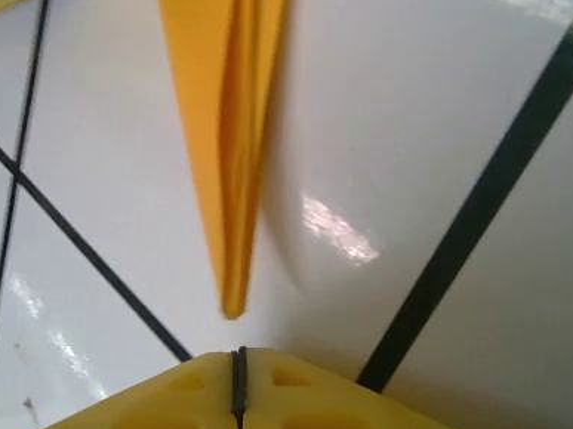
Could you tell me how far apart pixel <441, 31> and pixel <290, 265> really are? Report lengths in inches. approx. 1.7in
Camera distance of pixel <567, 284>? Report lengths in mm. approx. 71mm
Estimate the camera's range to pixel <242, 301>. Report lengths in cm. approx. 9.8cm
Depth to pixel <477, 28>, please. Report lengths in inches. approx. 2.7in
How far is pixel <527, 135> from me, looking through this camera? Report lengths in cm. approx. 6.9cm
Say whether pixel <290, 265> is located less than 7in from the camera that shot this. yes
